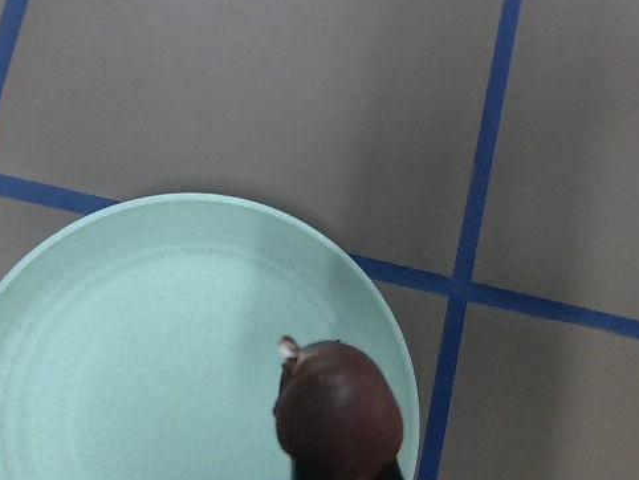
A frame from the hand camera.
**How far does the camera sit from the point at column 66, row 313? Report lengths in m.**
I'd estimate 0.268 meters.

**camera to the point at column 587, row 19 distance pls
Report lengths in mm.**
Estimated at 335 millimeters.

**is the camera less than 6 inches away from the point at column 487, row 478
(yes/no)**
no

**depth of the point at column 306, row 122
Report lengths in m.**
Close to 0.303 meters.

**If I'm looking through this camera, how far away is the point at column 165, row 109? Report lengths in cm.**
29.1 centimeters or so.

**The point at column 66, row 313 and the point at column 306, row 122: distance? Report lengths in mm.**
roughly 144 millimeters

